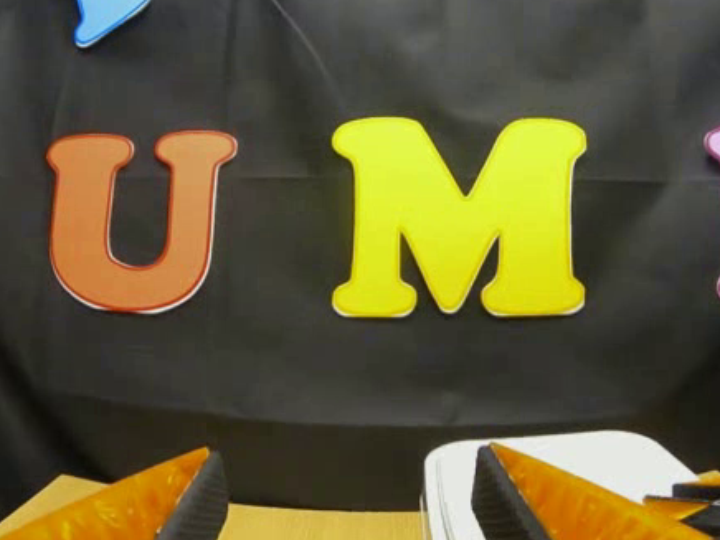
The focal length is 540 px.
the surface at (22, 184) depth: 714 mm
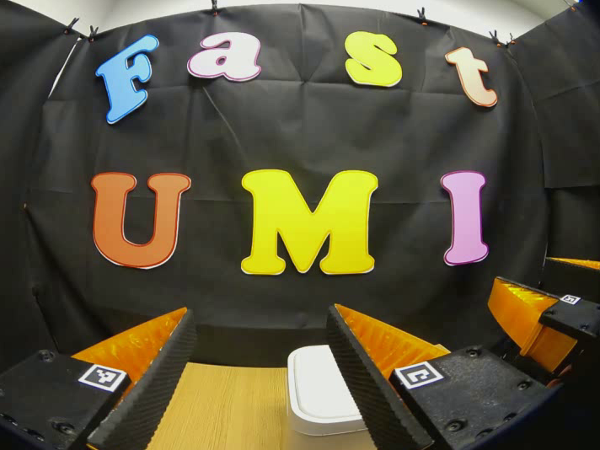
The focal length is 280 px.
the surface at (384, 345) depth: 102 mm
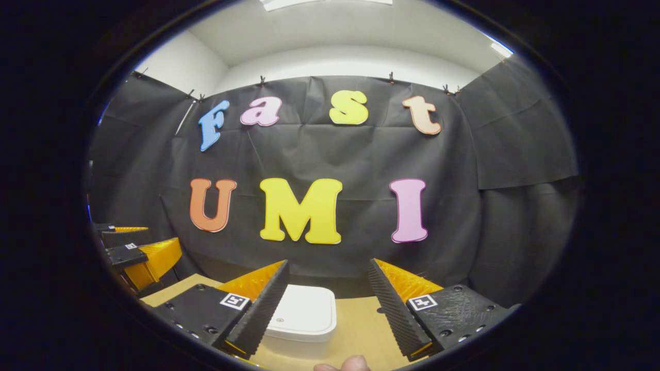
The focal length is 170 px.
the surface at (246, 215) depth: 645 mm
